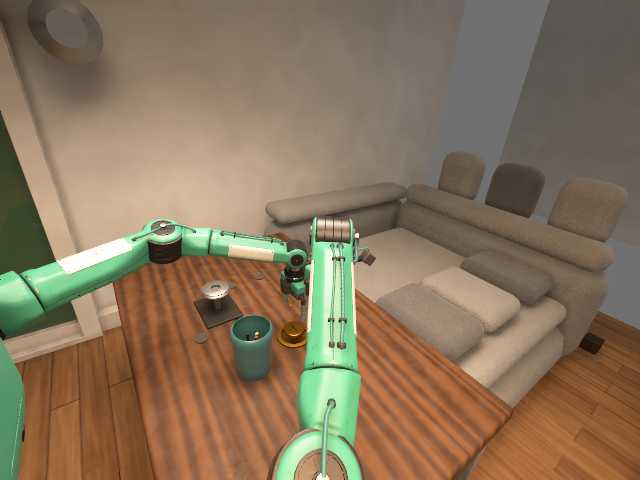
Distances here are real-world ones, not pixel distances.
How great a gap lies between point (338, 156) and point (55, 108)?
1.966m

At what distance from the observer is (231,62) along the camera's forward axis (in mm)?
2017

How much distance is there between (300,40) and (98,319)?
2.365 m

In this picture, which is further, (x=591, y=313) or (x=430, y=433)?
(x=591, y=313)

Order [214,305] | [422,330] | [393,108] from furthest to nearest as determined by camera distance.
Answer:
[393,108], [422,330], [214,305]

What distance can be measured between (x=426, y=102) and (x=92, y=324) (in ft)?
11.392

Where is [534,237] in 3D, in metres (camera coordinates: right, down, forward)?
(1.390, -0.016, 2.018)

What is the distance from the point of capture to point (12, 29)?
143.3 cm

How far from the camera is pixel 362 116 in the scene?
2.813m

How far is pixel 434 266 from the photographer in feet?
7.339

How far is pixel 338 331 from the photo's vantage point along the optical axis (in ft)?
1.431

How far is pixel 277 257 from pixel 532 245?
6.192 feet

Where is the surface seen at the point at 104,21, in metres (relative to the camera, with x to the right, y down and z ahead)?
(-1.107, -1.122, 1.600)

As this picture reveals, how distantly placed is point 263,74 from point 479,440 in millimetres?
2299

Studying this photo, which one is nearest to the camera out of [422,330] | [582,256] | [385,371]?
[385,371]

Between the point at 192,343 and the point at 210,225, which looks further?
the point at 210,225

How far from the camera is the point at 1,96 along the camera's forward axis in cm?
141.4

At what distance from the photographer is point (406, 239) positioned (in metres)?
2.616

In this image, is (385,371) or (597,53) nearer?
(385,371)

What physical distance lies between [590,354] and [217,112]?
3.095 metres

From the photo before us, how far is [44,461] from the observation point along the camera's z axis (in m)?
1.413

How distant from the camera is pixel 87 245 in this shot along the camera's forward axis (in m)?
1.951

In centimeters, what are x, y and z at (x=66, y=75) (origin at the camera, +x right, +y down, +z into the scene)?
(-130.0, -84.3, 159.7)
